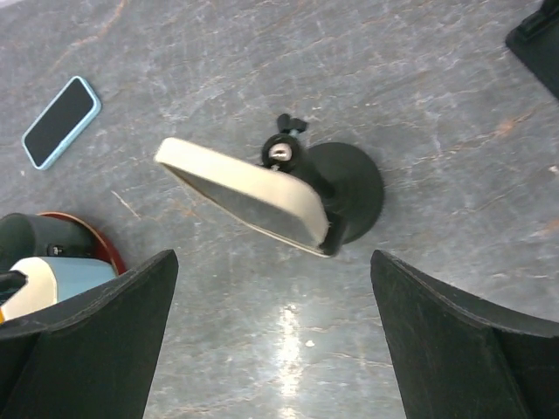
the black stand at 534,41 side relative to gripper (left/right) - right
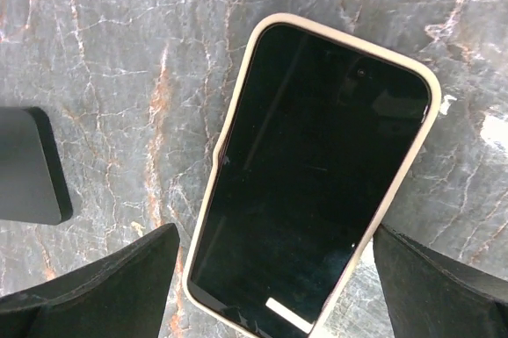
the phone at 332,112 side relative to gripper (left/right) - right
